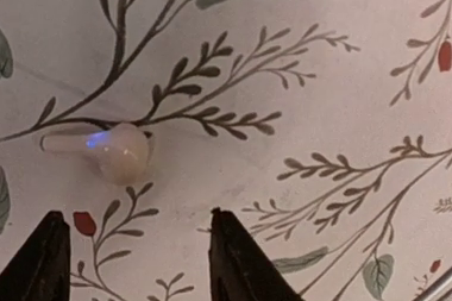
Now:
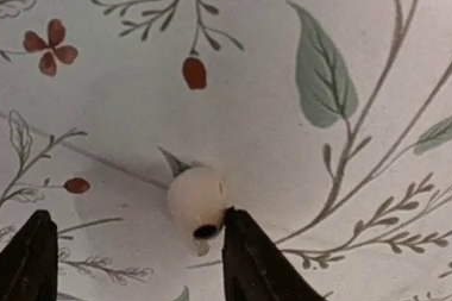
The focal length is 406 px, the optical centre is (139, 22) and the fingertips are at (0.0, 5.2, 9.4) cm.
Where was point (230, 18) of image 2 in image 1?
out of view
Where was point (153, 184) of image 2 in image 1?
out of view
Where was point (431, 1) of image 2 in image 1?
out of view
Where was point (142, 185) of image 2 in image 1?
out of view
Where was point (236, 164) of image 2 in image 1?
[23, 12]
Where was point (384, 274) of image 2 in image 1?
[206, 165]
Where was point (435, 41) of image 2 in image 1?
out of view
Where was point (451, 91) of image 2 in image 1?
out of view
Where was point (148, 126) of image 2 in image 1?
out of view
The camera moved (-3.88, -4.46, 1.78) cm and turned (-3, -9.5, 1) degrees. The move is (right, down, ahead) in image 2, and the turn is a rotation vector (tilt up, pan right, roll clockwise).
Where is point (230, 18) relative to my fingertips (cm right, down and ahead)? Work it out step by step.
In image 1: out of view, so can't triangulate
Depth ≈ 8.8 cm
Right of the camera = (x - centre x) · depth / focal length = (230 - 139) · 8.8 / 406 = 2.0 cm
Down from the camera = (y - centre y) · depth / focal length = (18 - 22) · 8.8 / 406 = -0.1 cm
From the fingertips = (right, down, depth) - fingertips = (2.0, -0.1, 8.8) - (0.0, 5.2, 9.4) = (2.0, -5.3, -0.6) cm
If I closed now, would that point be between the fingertips? no
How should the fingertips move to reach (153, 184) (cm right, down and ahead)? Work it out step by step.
In image 1: out of view, so can't triangulate
Depth ≈ 10.4 cm
Right of the camera ≈ 0.4 cm
Down from the camera ≈ 4.4 cm
From the fingertips = (right, down, depth) - fingertips = (0.4, 4.4, 10.4) - (0.0, 5.2, 9.4) = (0.4, -0.8, 1.0) cm
If I closed now, would that point be between the fingertips? maybe
